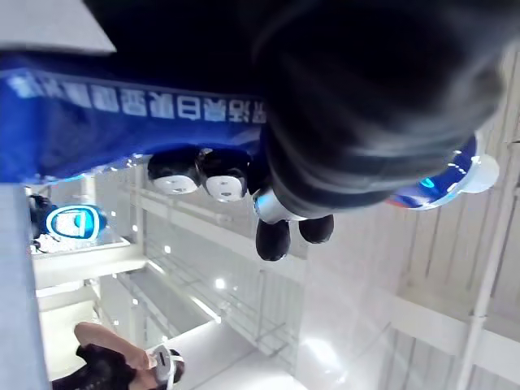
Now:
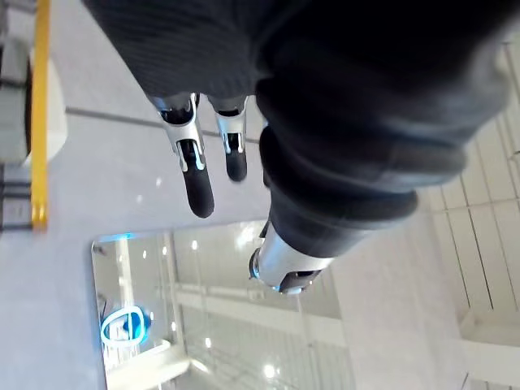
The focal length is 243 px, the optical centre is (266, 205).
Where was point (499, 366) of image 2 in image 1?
[417, 320]
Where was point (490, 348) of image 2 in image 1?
[415, 306]
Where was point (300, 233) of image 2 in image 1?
on the gripper
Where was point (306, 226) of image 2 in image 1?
on the gripper
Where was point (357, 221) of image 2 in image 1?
on the gripper
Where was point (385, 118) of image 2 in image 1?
on the gripper
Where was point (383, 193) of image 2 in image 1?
on the gripper
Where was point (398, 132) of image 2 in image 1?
on the gripper
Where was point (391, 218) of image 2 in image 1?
on the gripper
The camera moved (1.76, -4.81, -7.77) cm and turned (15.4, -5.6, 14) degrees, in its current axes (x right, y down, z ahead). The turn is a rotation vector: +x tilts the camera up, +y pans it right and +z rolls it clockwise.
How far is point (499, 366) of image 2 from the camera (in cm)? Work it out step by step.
In image 1: (417, 320)
Lens distortion: too large to triangulate
Depth by eye ≈ 146.3 cm
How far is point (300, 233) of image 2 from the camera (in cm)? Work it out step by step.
In image 1: it moves with the camera, so can't triangulate
Depth by eye ≈ 9.5 cm
